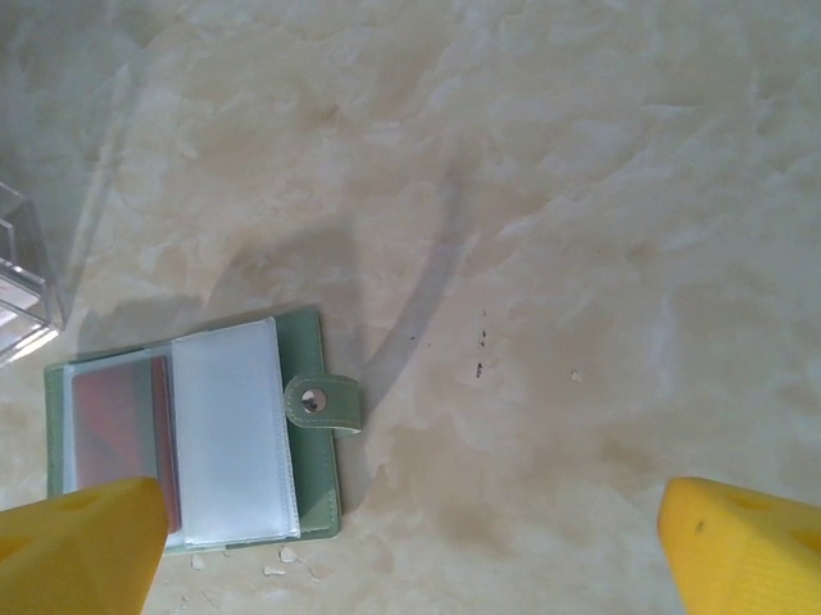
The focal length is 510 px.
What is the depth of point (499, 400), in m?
0.216
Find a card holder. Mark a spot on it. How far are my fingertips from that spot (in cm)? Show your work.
Where the fingertips would meet: at (414, 503), depth ≈ 9.3 cm
Card holder: at (240, 370), depth ≈ 23.5 cm
Forward = object depth − fingertip depth = 23.5 − 9.3 = 14.2 cm
Right of the fingertips ≈ -8.0 cm
Down from the fingertips ≈ -0.8 cm
Distance = √(forward² + right² + down²) = √(14.2² + (-8.0)² + (-0.8)²) = 16.3 cm
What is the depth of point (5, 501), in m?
0.274
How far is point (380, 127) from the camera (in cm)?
25.4
